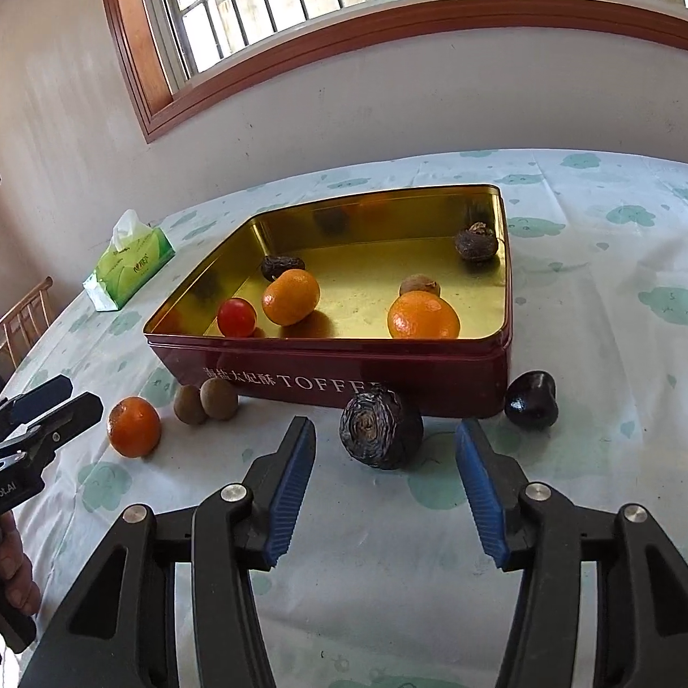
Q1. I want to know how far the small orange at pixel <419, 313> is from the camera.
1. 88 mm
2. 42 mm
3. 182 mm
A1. 3.

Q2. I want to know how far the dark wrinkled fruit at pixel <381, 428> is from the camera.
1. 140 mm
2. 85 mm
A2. 1.

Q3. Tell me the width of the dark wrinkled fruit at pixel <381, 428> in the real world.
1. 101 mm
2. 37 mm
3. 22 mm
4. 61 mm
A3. 2.

